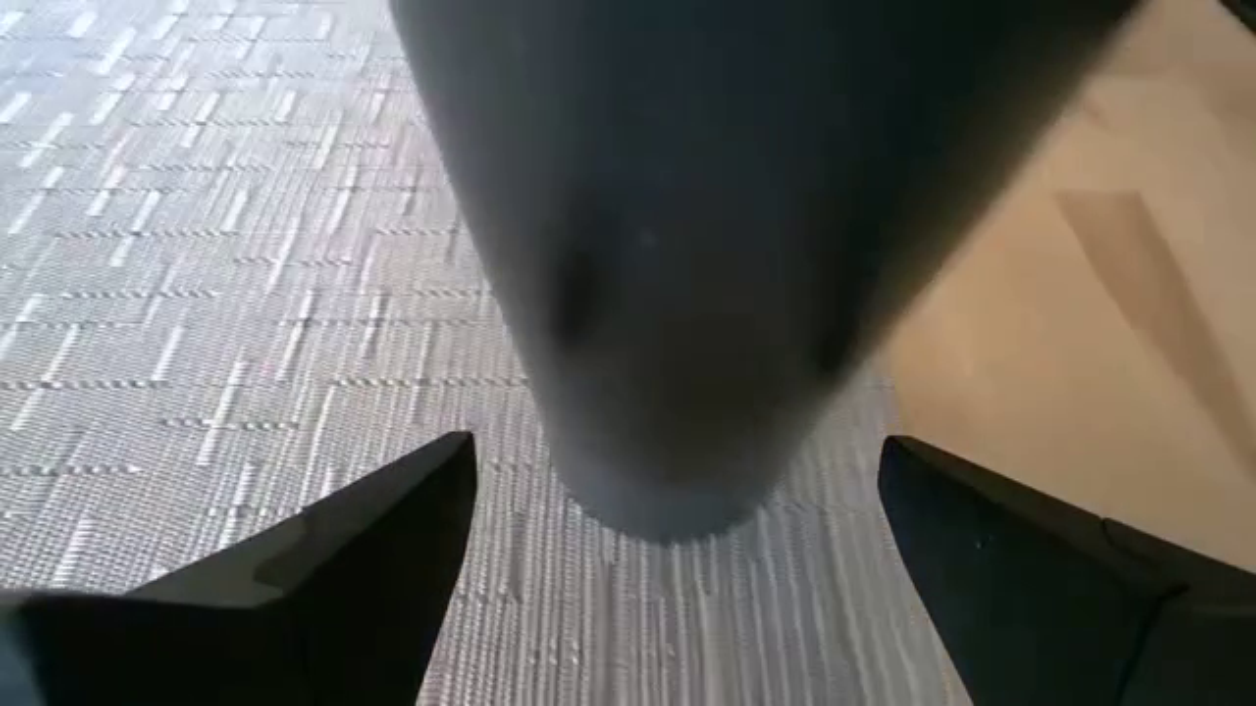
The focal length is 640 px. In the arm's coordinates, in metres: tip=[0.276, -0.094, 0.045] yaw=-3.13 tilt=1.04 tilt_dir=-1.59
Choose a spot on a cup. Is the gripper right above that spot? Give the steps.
Cup: at (685, 255)
Where the gripper would land: (691, 470)
Gap right in the picture ≈ -0.007 m
Gap up in the picture ≈ -0.005 m (measured in the arm's xy plane; from this camera angle, the point appears above the landing spot)
Picture right, in the arm's axes = (cos(yaw), sin(yaw)) = (cos(-3.13), sin(-3.13)) = (-1.000, -0.012)
Picture up, in the arm's axes = (-sin(yaw), cos(yaw)) = (0.012, -1.000)
Move = gap right × picture right + gap up × picture up = -0.007 × (-1.000, -0.012) + (-0.005) × (0.012, -1.000) = (0.007, 0.005) m
Goal = tip + move = (0.276, -0.094) + (0.007, 0.005) = (0.283, -0.089) m
Length of the move = √(0.007² + 0.005²) = 0.009 m
Lined up (within 0.02 m)? 0.009 < 0.02, so yes
